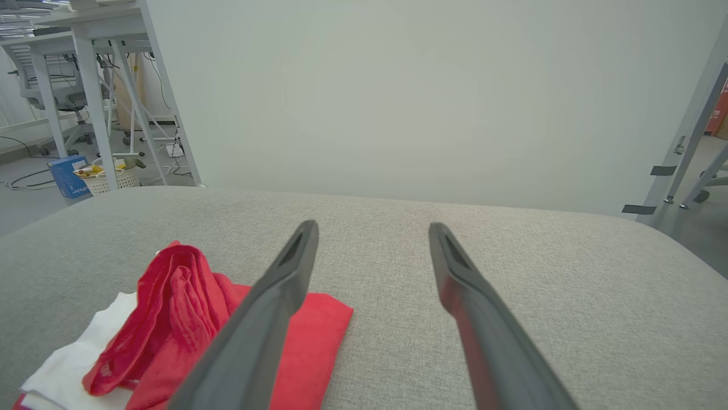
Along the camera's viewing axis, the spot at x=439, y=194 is 0.694 m out.
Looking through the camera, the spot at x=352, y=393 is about 0.206 m away.
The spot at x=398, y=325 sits 0.251 m from the camera.
